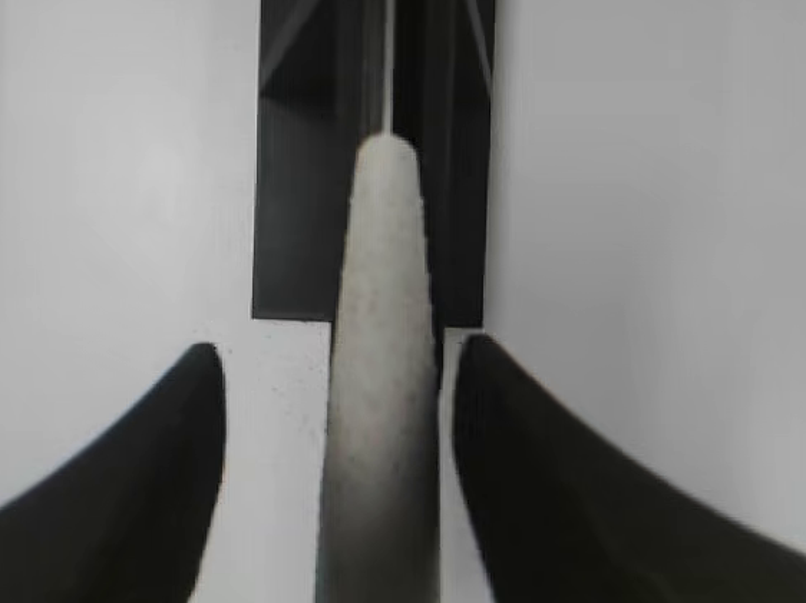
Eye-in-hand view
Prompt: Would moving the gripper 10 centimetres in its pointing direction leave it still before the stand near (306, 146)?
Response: Yes

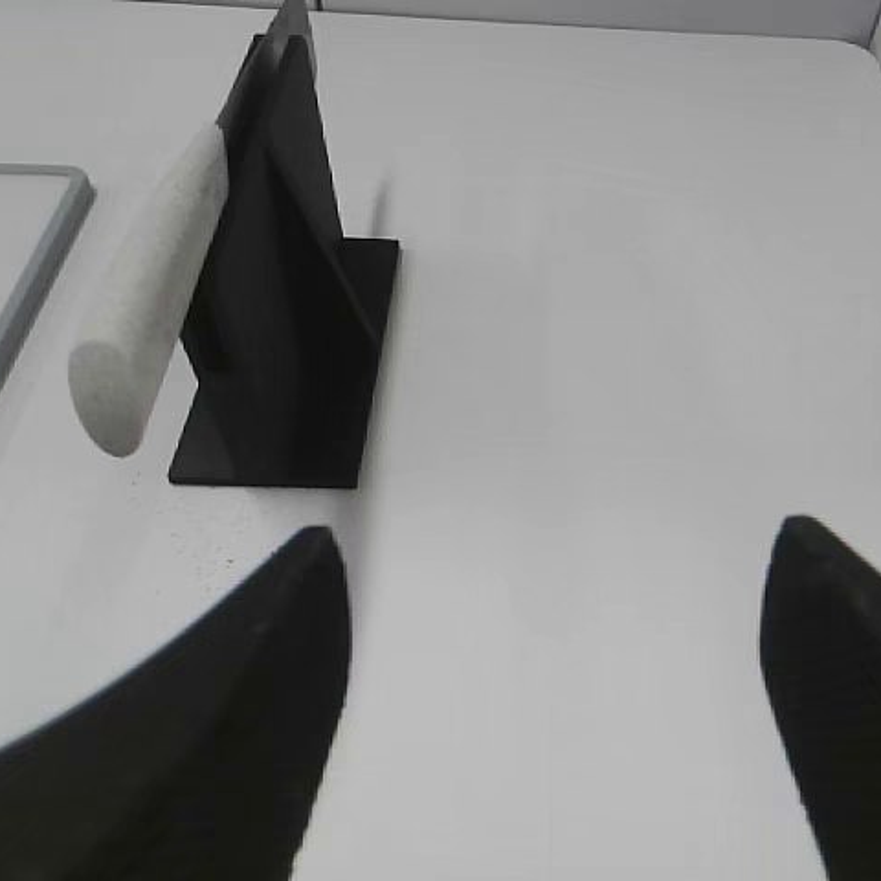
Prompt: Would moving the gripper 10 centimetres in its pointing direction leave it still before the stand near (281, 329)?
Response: Yes

